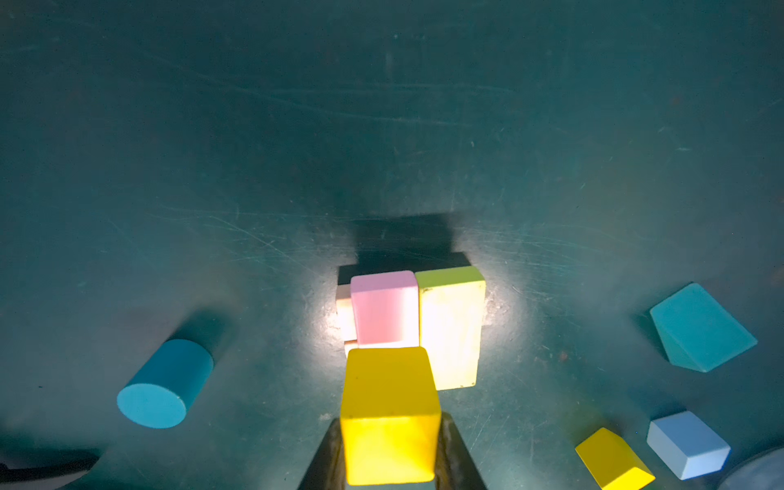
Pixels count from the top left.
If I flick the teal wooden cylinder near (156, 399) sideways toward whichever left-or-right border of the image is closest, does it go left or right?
left
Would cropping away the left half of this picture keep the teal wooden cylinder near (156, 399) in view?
no
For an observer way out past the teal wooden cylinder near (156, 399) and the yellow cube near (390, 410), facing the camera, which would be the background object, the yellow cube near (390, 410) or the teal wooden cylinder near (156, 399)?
the yellow cube
